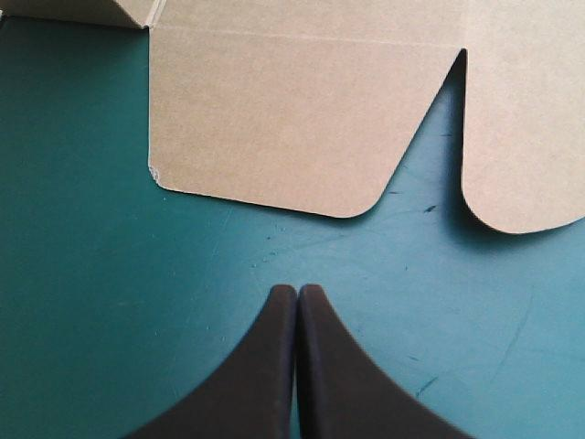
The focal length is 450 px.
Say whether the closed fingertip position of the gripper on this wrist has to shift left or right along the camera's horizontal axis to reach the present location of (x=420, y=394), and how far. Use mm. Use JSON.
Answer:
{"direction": "right", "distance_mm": 53}

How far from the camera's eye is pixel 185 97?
9.84 inches

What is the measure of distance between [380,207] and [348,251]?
0.087ft

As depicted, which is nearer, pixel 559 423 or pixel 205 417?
pixel 205 417

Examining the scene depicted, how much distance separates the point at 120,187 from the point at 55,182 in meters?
0.04

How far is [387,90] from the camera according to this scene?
23.5 cm

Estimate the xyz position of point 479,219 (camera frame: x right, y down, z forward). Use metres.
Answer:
(0.085, 0.009, 0.205)

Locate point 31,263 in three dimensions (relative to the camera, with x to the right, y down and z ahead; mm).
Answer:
(-131, 33, 230)

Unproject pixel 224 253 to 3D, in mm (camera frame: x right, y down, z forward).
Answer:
(-33, 27, 220)

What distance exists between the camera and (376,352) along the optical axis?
19.8 centimetres

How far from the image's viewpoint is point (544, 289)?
19.8 cm

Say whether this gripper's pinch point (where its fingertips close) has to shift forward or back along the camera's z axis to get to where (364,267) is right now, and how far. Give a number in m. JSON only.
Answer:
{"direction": "forward", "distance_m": 0.088}

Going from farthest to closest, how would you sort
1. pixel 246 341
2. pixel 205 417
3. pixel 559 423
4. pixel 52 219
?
1. pixel 52 219
2. pixel 559 423
3. pixel 246 341
4. pixel 205 417

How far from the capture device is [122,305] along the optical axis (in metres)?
0.22

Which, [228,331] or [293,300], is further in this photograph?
[228,331]

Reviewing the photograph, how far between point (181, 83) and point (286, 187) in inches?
3.44

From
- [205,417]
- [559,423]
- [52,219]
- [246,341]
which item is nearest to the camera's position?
[205,417]

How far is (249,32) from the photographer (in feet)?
0.85

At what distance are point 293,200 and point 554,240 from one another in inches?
4.70

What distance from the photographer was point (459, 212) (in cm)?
21.3

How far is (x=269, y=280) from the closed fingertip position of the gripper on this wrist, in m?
0.09

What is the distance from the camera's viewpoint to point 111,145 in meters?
0.25

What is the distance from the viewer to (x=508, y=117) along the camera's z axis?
0.22 m

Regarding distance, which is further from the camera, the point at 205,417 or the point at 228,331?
the point at 228,331

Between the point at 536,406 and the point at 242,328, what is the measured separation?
0.13 metres

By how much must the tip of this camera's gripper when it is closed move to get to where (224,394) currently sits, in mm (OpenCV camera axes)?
(-12, -2, -52)
